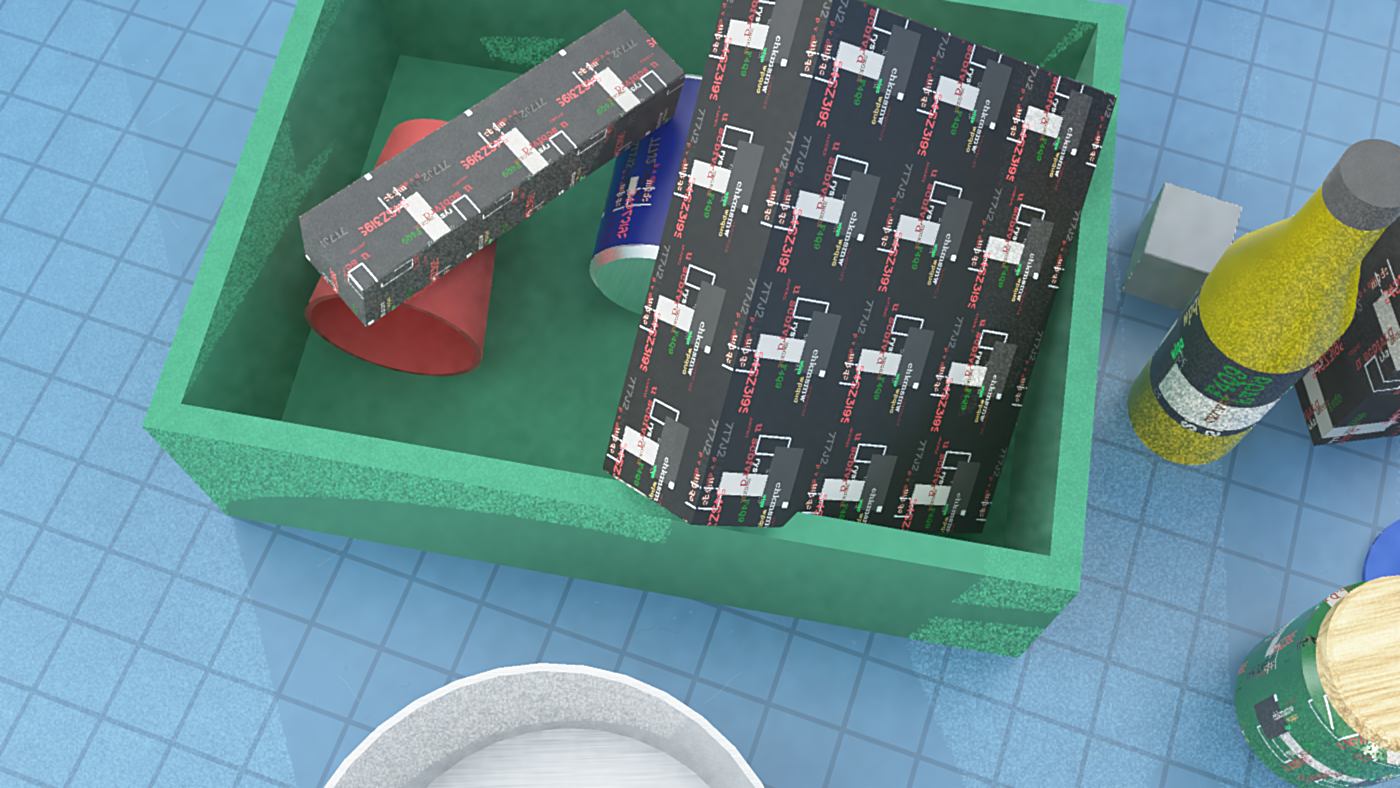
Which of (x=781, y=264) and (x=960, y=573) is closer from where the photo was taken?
(x=781, y=264)

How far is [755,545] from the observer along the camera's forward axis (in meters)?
0.604

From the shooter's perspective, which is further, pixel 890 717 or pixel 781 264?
pixel 890 717

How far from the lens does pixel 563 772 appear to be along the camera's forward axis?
66.6cm

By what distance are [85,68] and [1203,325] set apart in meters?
0.632

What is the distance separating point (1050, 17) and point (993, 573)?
28.6 centimetres

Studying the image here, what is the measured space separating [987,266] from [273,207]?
33.5 cm

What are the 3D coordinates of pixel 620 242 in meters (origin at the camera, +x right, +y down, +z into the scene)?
(-0.039, -0.075, 0.701)

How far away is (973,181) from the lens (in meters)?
0.598

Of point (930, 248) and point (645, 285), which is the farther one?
point (645, 285)

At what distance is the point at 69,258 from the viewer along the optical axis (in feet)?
2.550

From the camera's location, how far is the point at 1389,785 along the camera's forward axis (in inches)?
26.32

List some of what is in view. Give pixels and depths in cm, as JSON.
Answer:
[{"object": "bottle", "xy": [1265, 313], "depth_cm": 59.7}, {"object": "box", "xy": [490, 167], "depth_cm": 65.0}]

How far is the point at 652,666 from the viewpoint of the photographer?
2.263ft

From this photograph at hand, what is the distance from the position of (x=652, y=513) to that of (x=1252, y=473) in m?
0.332

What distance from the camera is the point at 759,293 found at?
0.545 m

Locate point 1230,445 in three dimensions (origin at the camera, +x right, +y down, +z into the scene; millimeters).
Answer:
(265, 26, 713)

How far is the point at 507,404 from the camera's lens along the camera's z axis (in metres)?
0.741
